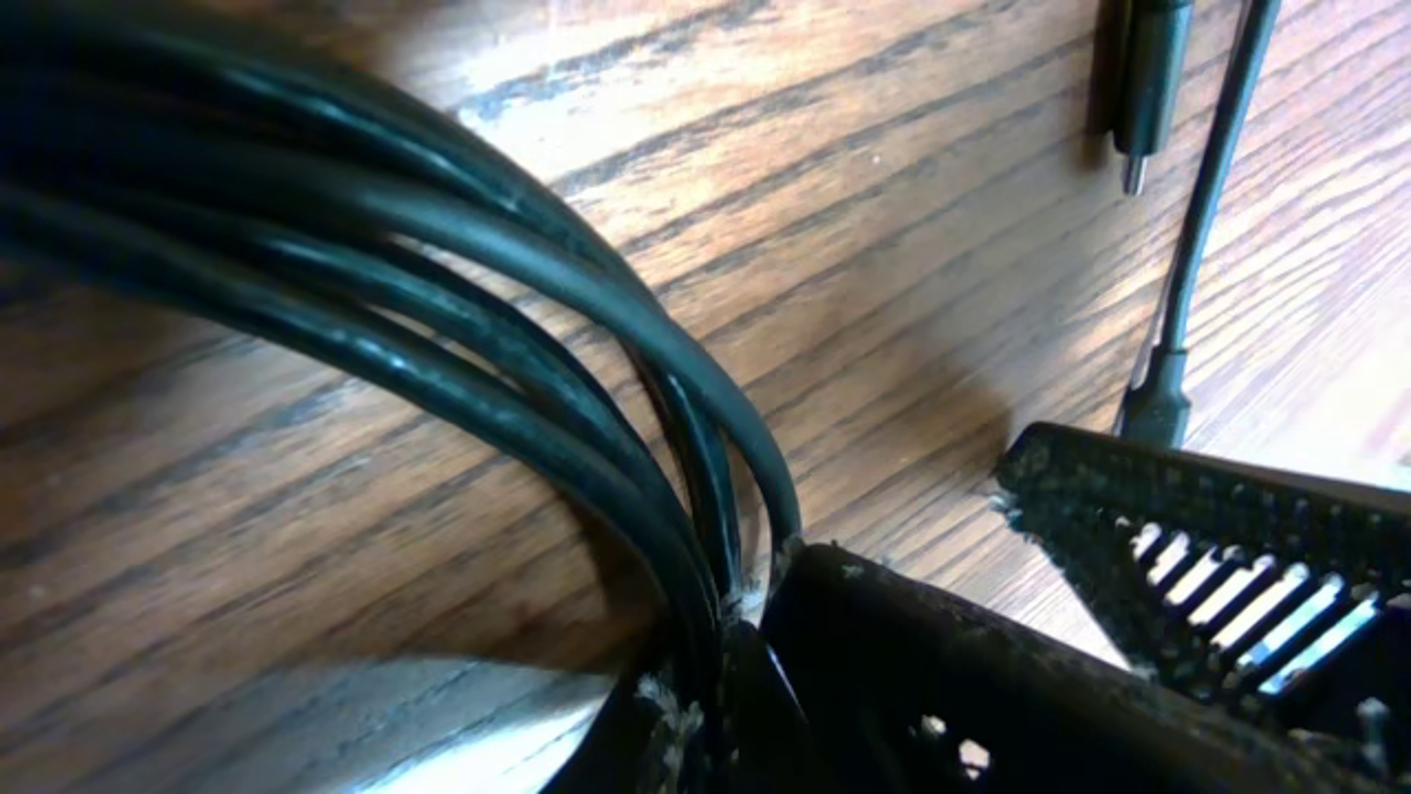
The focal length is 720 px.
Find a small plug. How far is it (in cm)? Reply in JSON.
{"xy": [1154, 404], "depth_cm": 15.8}
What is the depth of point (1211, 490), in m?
0.114
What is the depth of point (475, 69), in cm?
5.3
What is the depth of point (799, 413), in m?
0.093
